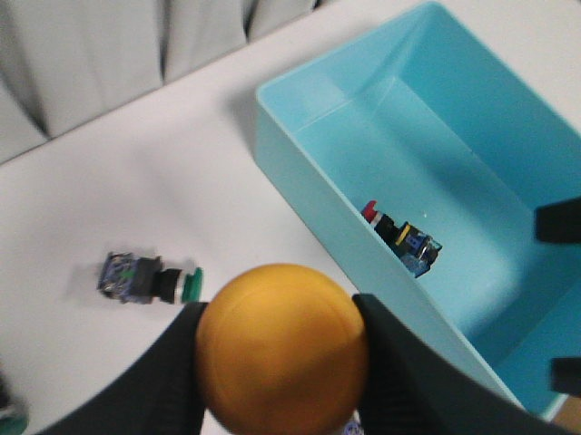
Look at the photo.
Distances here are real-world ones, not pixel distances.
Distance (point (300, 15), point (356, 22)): 7.6 cm.
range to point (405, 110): 51.6 cm.
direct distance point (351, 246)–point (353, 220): 3.8 cm.
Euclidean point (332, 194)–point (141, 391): 28.1 cm.
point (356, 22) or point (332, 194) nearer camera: Point (332, 194).
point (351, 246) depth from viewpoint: 37.3 cm.
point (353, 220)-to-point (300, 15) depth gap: 20.1 cm.
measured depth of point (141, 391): 7.4 cm.
